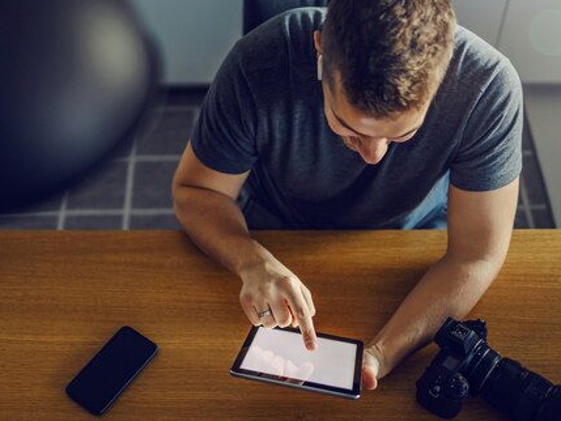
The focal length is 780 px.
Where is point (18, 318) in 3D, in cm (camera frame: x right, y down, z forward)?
(-41, 17, 120)

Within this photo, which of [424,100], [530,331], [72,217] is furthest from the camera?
[72,217]

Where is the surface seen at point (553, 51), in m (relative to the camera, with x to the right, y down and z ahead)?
(0.76, -0.45, 2.26)

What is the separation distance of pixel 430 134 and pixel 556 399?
1.40 ft

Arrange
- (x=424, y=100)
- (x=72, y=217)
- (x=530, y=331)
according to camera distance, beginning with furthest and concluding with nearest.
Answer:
(x=72, y=217)
(x=530, y=331)
(x=424, y=100)

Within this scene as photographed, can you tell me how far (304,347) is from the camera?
3.72 feet

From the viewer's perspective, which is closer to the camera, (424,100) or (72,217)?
(424,100)

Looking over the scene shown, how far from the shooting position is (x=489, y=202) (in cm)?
124

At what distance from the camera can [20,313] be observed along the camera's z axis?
1.21 meters

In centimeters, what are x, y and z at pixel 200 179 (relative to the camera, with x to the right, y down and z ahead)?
(-14, -5, 133)

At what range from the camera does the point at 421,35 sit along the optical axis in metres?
1.00

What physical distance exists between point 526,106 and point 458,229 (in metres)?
1.28

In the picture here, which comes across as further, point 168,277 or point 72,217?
point 72,217

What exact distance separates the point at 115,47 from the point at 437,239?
931 mm

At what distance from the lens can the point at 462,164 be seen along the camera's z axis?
4.09ft

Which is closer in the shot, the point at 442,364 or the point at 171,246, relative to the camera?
the point at 442,364

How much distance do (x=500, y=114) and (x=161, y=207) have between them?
1.21m

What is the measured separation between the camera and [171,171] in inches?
89.4

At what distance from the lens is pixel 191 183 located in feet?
4.39

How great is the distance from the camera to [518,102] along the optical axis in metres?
1.21

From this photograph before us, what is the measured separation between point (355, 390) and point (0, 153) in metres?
0.75

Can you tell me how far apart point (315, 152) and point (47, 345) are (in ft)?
1.72

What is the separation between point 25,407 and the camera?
1.11 m
